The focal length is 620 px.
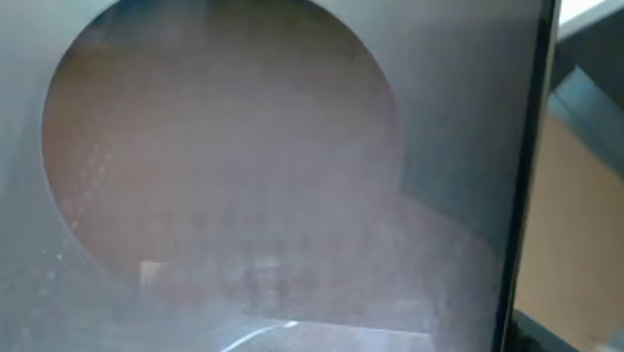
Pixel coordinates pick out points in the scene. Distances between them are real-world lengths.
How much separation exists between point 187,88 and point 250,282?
3.2cm

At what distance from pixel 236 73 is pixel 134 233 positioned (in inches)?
1.14

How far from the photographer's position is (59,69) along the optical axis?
0.257 ft

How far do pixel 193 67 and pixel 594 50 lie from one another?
1.00 m

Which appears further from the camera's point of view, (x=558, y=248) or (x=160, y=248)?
(x=558, y=248)

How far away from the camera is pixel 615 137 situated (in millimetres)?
1034

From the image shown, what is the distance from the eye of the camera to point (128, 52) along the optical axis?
7.8cm

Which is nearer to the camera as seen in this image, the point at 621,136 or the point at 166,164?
the point at 166,164

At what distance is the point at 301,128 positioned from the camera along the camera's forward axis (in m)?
0.08

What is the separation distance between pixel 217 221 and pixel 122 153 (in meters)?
0.02

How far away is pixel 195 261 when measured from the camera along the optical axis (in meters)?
0.09

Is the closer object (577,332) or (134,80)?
(134,80)

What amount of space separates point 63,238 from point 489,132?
6.3 centimetres

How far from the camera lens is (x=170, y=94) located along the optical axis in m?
0.08

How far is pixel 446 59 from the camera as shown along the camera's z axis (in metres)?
0.08

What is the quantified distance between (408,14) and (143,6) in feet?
0.11

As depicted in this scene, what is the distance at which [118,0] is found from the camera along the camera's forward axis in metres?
0.07

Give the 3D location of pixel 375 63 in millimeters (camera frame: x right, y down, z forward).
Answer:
(8, -15, 81)

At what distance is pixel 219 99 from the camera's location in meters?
0.08

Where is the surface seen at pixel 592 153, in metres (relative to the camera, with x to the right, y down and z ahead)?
(0.440, -0.038, 1.027)

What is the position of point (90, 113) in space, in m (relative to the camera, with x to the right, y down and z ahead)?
(-0.030, -0.008, 0.081)
